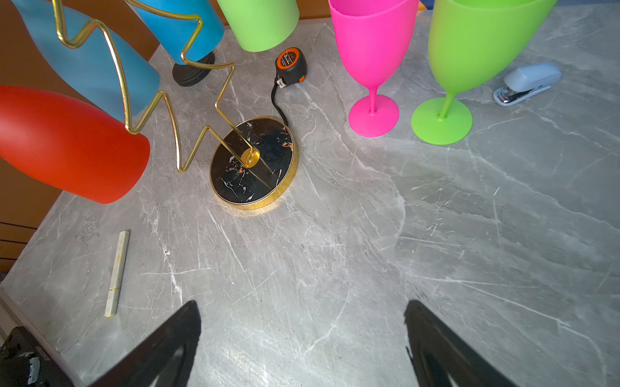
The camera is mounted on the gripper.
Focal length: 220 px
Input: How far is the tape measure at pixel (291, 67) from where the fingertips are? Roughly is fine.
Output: It measures 39 centimeters.
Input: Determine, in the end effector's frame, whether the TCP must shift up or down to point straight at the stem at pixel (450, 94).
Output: The gripper should go up.
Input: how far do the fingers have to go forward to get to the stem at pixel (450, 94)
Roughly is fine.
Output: 21 centimeters forward.
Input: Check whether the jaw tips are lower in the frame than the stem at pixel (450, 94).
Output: Yes.
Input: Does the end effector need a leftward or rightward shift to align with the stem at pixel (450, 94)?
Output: I'm going with right.
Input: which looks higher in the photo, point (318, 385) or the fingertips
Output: The fingertips are higher in the photo.
